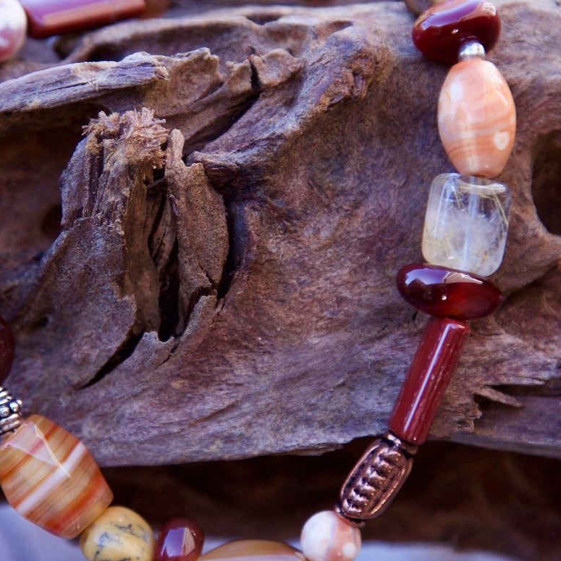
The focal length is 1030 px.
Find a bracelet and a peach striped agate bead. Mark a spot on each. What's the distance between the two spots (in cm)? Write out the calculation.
Bracelet: pixel (433, 284), depth ≈ 10.0 cm
Peach striped agate bead: pixel (50, 477), depth ≈ 10.7 cm
Gap across the image ≈ 4.3 cm
Depth gap = 10.7 - 10.0 = 0.7 cm
Total distance = √(gap across the image² + depth gap²) = √(4.3² + 0.7²) = 4.4 cm
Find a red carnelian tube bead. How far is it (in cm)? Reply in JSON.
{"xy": [80, 6], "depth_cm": 11.9}
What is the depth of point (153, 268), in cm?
10.7
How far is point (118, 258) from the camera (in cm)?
10.4
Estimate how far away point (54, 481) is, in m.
0.107
